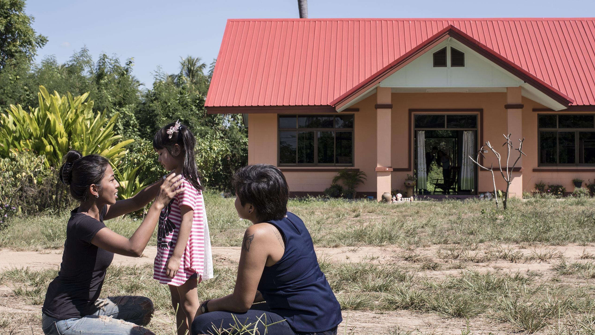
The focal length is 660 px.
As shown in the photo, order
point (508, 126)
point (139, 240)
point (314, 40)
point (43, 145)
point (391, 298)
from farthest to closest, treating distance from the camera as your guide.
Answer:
point (314, 40), point (508, 126), point (43, 145), point (391, 298), point (139, 240)

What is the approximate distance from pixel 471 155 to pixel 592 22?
698 cm

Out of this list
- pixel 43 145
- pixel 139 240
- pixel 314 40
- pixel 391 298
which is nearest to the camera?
pixel 139 240

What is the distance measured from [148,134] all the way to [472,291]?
1738cm

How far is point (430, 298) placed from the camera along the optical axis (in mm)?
5698

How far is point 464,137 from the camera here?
18846 mm

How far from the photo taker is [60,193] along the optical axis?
11981mm

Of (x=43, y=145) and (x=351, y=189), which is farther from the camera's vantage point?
(x=351, y=189)

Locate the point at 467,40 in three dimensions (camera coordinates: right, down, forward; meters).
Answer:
(4.28, -3.21, 16.36)

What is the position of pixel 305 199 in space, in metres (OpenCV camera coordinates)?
(0.21, 0.83, 17.19)

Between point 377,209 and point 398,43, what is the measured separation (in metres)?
8.28

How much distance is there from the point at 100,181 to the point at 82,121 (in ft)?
27.3

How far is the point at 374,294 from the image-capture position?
6164 mm

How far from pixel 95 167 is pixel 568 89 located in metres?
17.0

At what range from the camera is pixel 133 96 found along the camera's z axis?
23.8 metres

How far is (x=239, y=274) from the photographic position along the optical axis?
3.46m

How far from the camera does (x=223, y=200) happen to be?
55.1ft

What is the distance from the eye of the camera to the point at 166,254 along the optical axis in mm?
3816

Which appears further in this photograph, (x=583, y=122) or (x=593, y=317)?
(x=583, y=122)

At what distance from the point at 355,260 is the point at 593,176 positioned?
1280cm

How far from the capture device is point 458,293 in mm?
6012

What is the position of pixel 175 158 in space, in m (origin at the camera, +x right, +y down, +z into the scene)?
(-0.72, -0.05, 3.93)

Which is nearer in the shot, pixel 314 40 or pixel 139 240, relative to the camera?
pixel 139 240
